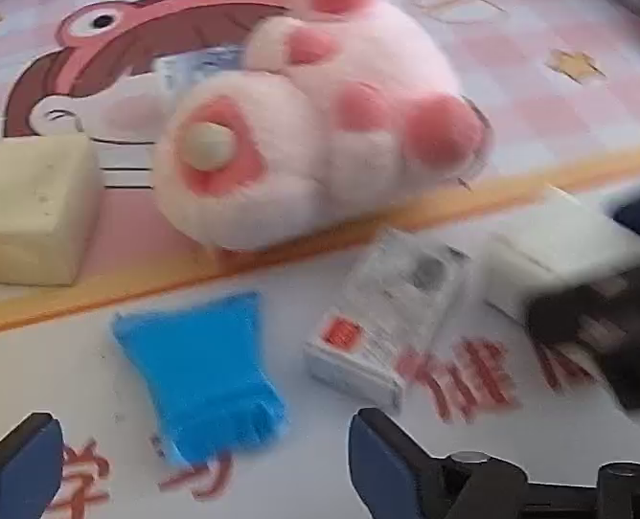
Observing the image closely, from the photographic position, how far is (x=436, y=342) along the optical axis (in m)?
0.221

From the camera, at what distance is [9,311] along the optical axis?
232 mm

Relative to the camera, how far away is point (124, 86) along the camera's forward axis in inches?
12.44

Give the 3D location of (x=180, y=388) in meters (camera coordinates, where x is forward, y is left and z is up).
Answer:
(0.193, 0.038, -0.036)

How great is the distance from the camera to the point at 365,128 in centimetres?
20.4

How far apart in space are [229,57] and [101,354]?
0.127 m

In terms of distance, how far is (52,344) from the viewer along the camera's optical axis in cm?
22.3

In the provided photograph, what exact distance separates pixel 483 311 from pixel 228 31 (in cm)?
20.0

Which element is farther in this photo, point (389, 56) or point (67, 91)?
point (67, 91)

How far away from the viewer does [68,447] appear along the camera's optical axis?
0.650 ft

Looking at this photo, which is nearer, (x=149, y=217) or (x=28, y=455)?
(x=28, y=455)

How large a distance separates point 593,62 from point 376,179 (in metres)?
0.174

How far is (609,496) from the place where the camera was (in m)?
0.087

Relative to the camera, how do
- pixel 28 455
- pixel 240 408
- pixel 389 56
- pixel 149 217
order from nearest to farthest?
pixel 28 455
pixel 240 408
pixel 389 56
pixel 149 217

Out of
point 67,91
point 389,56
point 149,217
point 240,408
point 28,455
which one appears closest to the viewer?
point 28,455

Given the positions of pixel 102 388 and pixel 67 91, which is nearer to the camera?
pixel 102 388

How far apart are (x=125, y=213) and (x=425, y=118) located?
0.396ft

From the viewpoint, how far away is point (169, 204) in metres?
0.215

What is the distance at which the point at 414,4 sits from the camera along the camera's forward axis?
0.355 metres

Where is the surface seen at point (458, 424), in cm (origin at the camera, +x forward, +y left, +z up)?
(20.3, -4.1, -4.8)

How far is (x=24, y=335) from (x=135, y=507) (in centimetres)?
7.6

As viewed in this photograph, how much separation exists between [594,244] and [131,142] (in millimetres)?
188

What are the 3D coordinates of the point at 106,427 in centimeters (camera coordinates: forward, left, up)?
(20.3, 6.3, -5.1)
